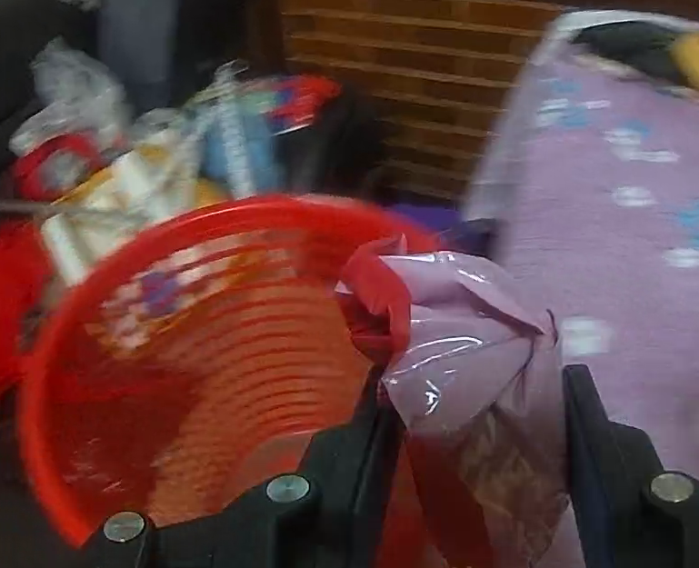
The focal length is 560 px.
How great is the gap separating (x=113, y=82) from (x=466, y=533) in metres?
0.96

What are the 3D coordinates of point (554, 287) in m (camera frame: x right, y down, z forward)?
(0.105, 0.003, 0.275)

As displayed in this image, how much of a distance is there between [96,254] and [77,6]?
0.57m

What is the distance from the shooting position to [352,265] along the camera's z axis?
114 mm

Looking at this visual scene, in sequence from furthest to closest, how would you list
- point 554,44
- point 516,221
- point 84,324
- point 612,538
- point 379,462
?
1. point 554,44
2. point 516,221
3. point 84,324
4. point 379,462
5. point 612,538

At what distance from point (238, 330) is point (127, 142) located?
69.1 cm

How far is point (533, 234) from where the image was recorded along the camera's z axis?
0.31 meters

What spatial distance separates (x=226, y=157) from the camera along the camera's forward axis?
2.874ft

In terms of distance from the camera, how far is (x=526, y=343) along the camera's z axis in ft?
0.31

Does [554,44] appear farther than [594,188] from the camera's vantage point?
Yes

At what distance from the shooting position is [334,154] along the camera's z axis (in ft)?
3.08

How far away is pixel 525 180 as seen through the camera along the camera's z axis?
1.160ft

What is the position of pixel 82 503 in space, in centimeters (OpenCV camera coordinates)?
(-11.0, 8.6, 19.2)

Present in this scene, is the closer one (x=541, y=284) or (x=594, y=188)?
(x=541, y=284)

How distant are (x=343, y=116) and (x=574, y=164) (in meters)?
0.67

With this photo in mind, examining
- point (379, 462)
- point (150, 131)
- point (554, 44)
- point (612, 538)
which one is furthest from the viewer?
point (150, 131)

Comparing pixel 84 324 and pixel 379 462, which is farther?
pixel 84 324

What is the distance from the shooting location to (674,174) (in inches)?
13.54

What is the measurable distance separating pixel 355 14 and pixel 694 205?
33.02 inches

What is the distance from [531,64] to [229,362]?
454 mm

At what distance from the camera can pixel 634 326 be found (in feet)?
0.82

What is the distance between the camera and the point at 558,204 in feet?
1.08

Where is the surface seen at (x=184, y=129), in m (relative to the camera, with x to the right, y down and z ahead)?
(-0.295, -0.257, 0.917)
